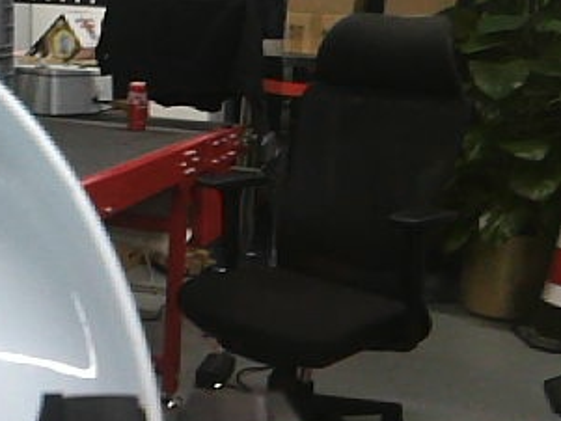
Which one is more in the foreground, the spot at x=390, y=222 or the spot at x=468, y=418?
Answer:
The spot at x=390, y=222
Find the distance between the spot at x=491, y=222 and the camera.
Answer:
3.16 m
Between the spot at x=81, y=418 and the spot at x=384, y=114, how far is it?
Answer:
2.28 m
